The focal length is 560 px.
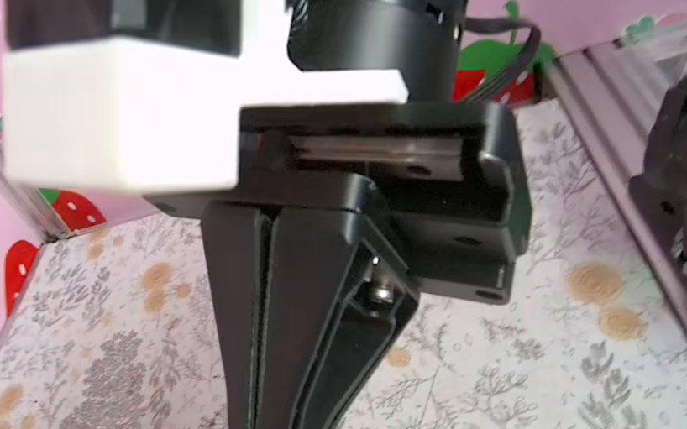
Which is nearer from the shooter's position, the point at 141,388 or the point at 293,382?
the point at 293,382

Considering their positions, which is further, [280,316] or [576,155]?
[576,155]

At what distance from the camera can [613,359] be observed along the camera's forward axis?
465 mm

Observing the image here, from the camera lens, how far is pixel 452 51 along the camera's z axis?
0.594 ft

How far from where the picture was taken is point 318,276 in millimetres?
139

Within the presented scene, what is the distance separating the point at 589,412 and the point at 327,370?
0.332 metres

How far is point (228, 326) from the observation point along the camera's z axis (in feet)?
0.485

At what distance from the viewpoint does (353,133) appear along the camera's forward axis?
0.150m

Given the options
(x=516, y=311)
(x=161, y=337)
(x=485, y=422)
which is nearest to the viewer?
(x=485, y=422)

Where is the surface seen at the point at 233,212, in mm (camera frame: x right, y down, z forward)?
(-31, 0, 149)

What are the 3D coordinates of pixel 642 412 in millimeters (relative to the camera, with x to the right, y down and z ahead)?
(192, 125, 435)

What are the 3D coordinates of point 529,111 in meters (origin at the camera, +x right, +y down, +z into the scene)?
(0.190, -0.104, 0.678)

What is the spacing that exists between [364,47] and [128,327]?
21.71 inches

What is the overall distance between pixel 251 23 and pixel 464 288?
4.22 inches

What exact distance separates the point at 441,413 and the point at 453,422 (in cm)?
1.1

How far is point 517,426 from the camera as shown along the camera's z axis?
44.6cm

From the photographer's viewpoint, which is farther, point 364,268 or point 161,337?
point 161,337

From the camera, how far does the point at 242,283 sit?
0.480 feet

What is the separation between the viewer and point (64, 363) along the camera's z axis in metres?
0.611

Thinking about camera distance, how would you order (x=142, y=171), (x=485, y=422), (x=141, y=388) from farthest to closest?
(x=141, y=388) > (x=485, y=422) > (x=142, y=171)

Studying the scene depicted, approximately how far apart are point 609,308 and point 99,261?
0.582 metres

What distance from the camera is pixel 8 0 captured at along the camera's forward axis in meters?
0.075
